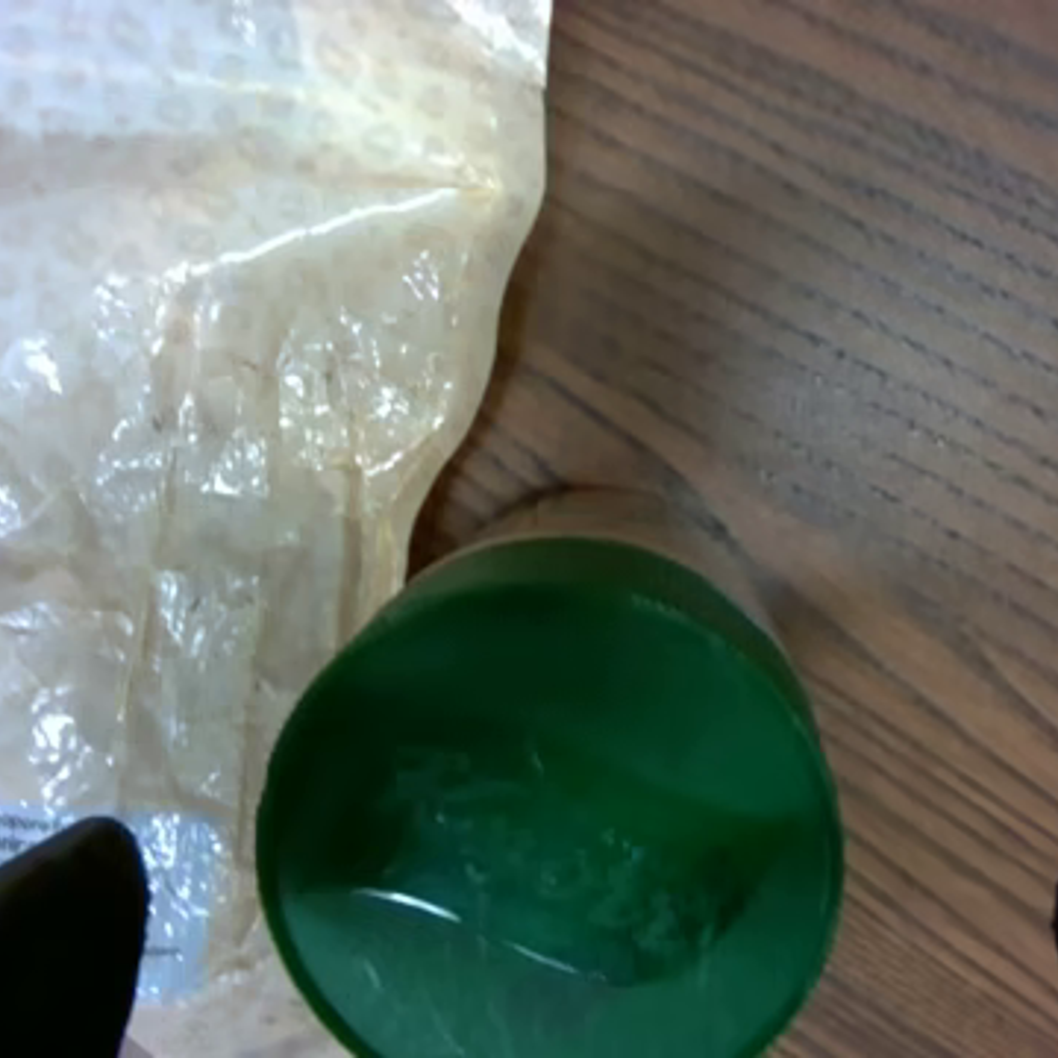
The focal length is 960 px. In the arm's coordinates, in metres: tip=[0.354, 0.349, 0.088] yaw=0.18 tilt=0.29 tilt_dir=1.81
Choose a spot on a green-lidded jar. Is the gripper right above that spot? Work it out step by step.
Green-lidded jar: at (551, 818)
Where the gripper would land: (623, 838)
Error right in the image ≈ -0.008 m
Error up in the image ≈ 0.002 m
Image right, in the arm's axes = (cos(yaw), sin(yaw)) = (cos(0.18), sin(0.18)) = (0.984, 0.179)
Image up, in the arm's axes = (-sin(yaw), cos(yaw)) = (-0.179, 0.984)
Move = error right · image right + error up · image up = -0.008 · (0.984, 0.179) + 0.002 · (-0.179, 0.984) = (-0.008, 0.001) m
Target = tip + move = (0.354, 0.349) + (-0.008, 0.001) = (0.346, 0.350) m
Distance to move = √((-0.008)² + 0.001²) = 0.008 m
Lined up (within 0.02 m)? 0.008 < 0.02, so yes
